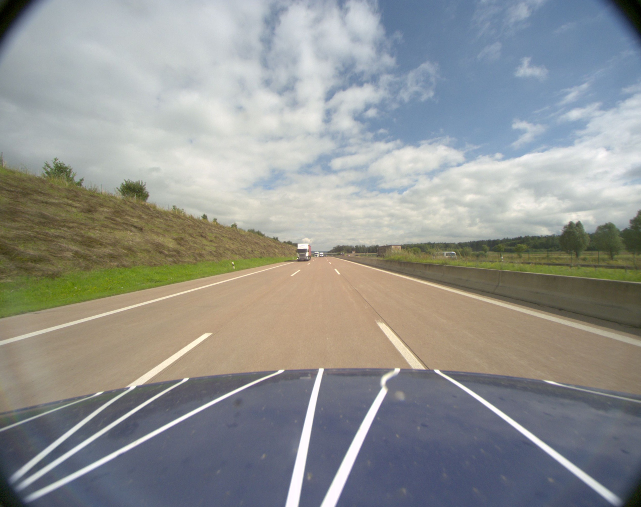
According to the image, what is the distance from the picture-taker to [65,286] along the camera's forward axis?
37.5 feet

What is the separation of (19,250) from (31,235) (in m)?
2.54

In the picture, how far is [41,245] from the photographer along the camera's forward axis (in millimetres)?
13408

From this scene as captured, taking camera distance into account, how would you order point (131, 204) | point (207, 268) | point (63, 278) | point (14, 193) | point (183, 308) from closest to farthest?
1. point (183, 308)
2. point (63, 278)
3. point (14, 193)
4. point (207, 268)
5. point (131, 204)

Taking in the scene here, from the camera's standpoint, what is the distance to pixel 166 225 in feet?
101

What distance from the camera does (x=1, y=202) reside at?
1478 cm

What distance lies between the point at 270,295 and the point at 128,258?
15.7m

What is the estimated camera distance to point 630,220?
2047 inches

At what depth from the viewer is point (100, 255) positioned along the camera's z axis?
15924 mm

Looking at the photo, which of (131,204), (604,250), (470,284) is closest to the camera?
(470,284)

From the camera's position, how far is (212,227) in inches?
1935

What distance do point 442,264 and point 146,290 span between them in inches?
604

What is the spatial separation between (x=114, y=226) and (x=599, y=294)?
3055cm

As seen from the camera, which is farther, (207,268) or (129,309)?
(207,268)

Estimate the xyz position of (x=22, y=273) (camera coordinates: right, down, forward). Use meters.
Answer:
(-14.45, 0.84, 10.86)

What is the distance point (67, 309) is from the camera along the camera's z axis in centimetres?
786

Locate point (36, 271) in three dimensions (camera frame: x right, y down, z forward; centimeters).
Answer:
(-1448, 80, 1144)

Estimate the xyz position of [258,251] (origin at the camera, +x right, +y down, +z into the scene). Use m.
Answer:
(-16.02, -1.24, 57.05)

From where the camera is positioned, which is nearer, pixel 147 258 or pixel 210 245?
pixel 147 258

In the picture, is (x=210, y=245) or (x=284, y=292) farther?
(x=210, y=245)

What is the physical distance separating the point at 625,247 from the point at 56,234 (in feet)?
312

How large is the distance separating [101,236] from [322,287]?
64.5ft

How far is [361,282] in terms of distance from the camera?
488 inches
